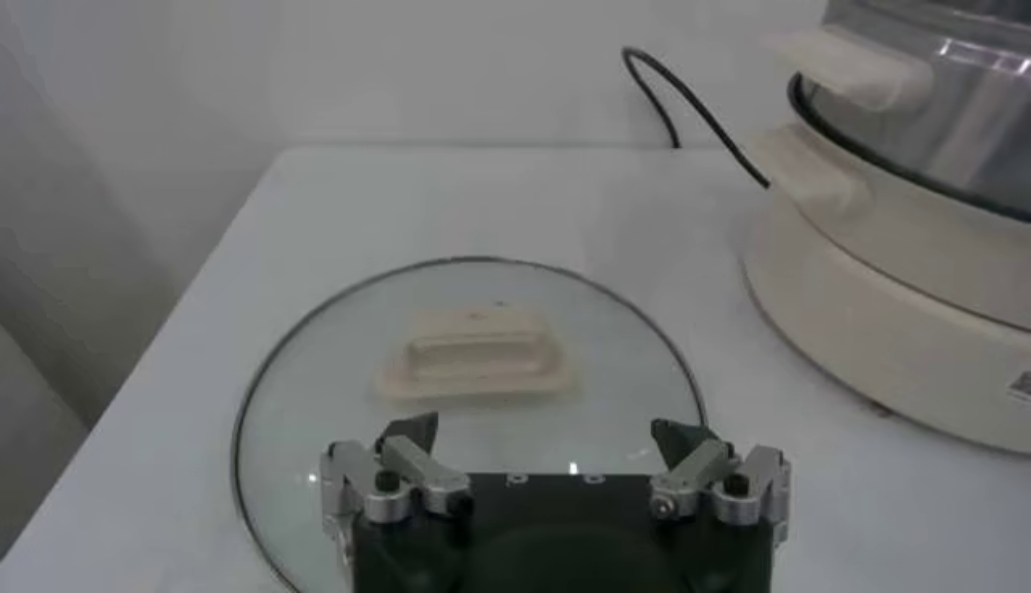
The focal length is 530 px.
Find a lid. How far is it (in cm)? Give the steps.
Location: (571, 429)
Opposite edges: (233, 480), (653, 324)
Apparent size = sqrt((653 - 233)^2 + (480 - 324)^2) = 448 px
Physical size: about 29.1 cm
Distance from the camera = focal length * physical size / apparent size = 530 * 29.1 / 448 = 34.4 cm
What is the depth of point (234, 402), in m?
0.335
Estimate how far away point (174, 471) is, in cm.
29.8
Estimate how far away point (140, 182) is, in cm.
60.3
